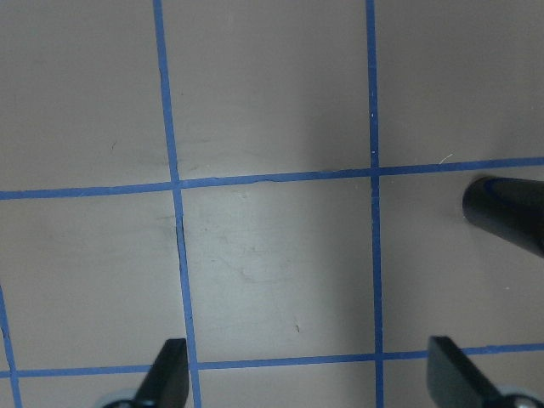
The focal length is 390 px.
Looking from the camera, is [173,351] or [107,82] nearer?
[173,351]

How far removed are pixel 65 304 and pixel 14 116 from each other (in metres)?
0.240

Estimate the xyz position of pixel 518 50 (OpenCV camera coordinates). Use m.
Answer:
(0.279, -0.176, 0.450)

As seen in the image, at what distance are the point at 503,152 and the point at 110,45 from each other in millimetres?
479

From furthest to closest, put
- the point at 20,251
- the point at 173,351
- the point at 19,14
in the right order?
1. the point at 20,251
2. the point at 19,14
3. the point at 173,351

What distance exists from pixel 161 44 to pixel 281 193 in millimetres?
222

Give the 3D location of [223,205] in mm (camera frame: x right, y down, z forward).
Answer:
(-63, 2, 481)

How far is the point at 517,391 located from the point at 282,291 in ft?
1.106

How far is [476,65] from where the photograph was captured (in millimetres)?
453

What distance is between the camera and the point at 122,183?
1.569ft

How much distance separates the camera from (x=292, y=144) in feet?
1.539

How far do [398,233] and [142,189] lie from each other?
318 mm

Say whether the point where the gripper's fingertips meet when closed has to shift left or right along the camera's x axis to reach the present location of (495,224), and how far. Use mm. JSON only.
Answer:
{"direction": "right", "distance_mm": 214}

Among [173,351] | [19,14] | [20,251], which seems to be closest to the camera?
[173,351]

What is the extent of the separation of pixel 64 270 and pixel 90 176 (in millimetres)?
127

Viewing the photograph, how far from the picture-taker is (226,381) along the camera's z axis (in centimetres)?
51.6

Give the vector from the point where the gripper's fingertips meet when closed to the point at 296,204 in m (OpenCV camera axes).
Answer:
(0.013, -0.057, 0.320)

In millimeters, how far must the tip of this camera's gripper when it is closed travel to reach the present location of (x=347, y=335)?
370

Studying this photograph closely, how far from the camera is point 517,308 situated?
1.629ft

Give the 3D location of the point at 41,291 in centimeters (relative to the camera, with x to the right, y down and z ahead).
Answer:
(-29.9, 11.2, 50.0)

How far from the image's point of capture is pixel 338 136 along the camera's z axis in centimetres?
46.7

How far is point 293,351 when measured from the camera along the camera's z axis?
50.9cm

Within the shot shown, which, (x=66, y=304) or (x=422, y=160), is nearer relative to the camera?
(x=422, y=160)

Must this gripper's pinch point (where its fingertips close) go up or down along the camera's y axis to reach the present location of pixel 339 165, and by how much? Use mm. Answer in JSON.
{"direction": "up", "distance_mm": 104}

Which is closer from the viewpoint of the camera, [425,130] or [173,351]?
[173,351]

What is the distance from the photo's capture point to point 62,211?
484 mm

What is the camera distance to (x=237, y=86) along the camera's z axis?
1.507ft
